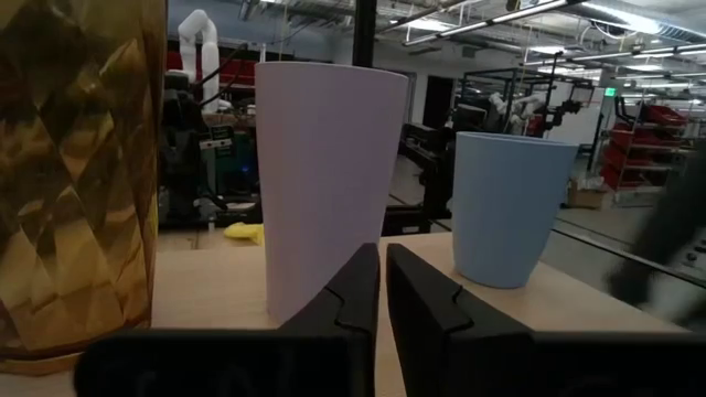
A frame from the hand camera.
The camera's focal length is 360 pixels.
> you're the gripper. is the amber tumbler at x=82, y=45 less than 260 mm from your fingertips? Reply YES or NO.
YES
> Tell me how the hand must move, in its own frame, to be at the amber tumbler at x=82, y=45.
left 111 mm, then up 65 mm, then forward 45 mm
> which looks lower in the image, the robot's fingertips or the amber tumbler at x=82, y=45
the robot's fingertips
